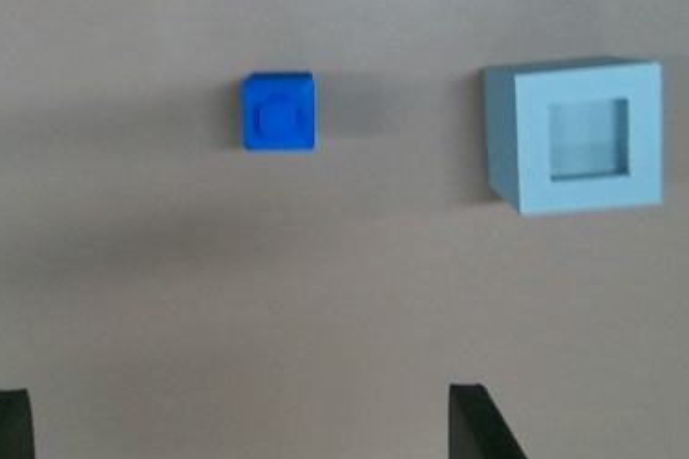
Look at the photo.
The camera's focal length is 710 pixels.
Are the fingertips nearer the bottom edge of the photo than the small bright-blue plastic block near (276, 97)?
Yes.
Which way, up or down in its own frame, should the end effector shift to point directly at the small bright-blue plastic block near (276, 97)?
Up.
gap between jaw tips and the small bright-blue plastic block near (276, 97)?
0.305 m.
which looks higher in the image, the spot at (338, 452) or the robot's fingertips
The robot's fingertips.
